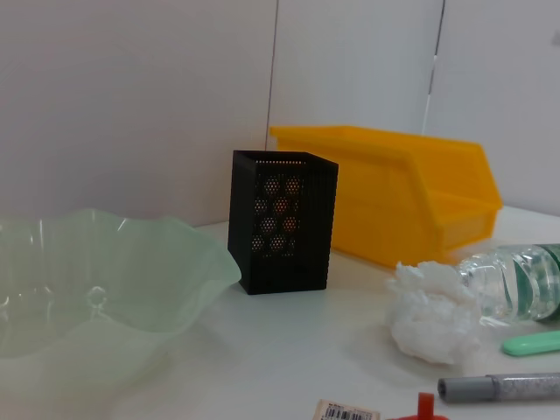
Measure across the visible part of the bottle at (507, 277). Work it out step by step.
Real span ≈ 6.0 cm
Opposite edges: (507, 245), (509, 324)
Span in the image = sqrt((509 - 507)^2 + (324 - 245)^2) = 79 px
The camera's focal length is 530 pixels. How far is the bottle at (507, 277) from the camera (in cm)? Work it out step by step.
Distance = focal length * real span / span in the image = 530 * 6.0 / 79 = 40.3 cm
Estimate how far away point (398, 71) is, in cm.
83.8
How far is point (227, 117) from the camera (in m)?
0.59
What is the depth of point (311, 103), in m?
0.70
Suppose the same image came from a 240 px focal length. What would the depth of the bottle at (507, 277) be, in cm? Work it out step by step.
Distance = focal length * real span / span in the image = 240 * 6.0 / 79 = 18.2 cm
